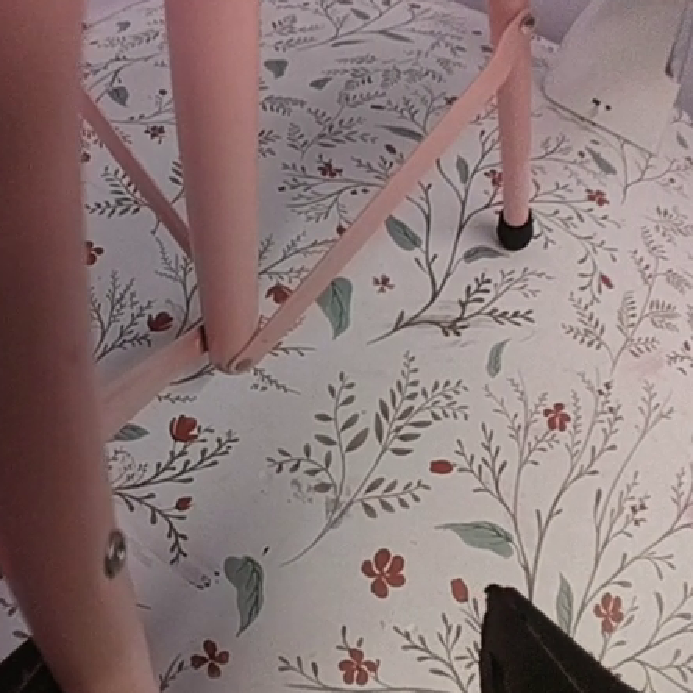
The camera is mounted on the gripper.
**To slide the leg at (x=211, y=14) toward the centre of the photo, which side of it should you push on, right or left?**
Left.

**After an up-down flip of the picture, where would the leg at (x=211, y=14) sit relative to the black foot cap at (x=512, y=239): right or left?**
Left.

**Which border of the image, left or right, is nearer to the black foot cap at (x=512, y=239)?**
Right.

